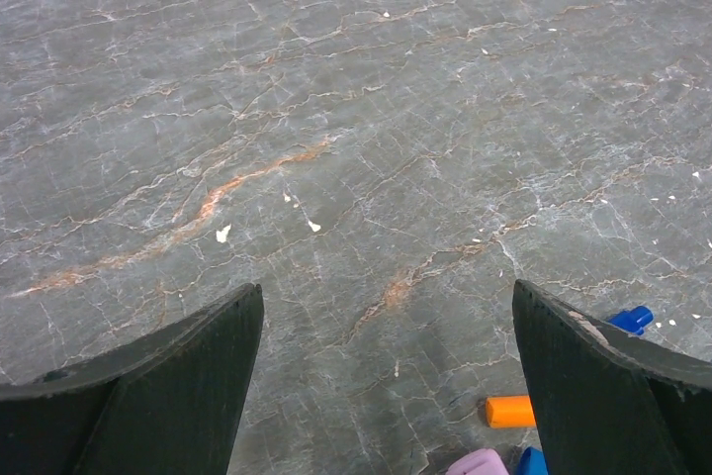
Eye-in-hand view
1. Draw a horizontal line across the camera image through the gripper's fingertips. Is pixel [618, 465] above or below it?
Below
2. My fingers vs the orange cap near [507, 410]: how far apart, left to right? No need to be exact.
Right by 5 centimeters
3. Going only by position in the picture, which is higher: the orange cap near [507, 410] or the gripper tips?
The gripper tips
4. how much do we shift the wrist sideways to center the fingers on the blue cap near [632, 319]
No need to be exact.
Right by 11 centimeters
